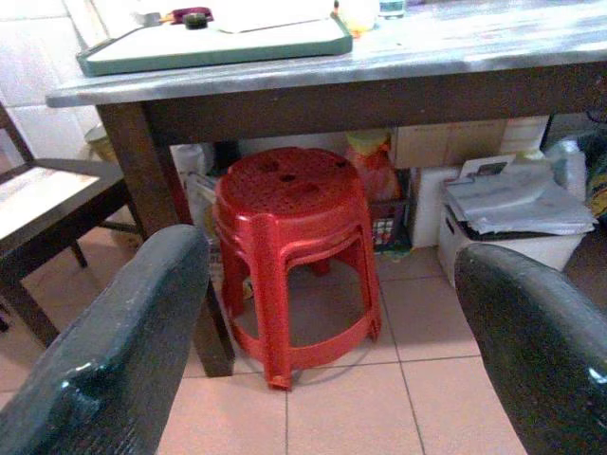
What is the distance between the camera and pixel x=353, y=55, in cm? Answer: 50.1 cm.
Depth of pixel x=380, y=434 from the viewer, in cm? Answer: 80.8 cm.
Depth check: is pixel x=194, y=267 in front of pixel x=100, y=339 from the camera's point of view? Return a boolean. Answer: False
